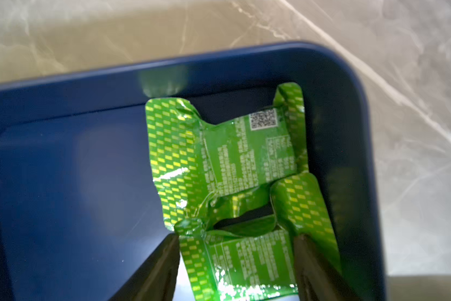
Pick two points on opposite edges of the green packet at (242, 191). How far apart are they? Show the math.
Actual span ≈ 7.6 cm
Edge pixels: (163, 210), (313, 175)
Apparent span = √((313 − 163)² + (210 − 175)²) = 154 px
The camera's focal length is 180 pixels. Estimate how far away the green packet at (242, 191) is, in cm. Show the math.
Depth = focal length × actual span ÷ apparent span = 180 × 7.6 ÷ 154 = 8.9 cm
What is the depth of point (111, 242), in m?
0.107
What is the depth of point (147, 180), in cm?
10.5
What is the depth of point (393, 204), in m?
0.110
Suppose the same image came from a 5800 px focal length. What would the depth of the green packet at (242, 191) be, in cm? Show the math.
Depth = focal length × actual span ÷ apparent span = 5800 × 7.6 ÷ 154 = 286.2 cm
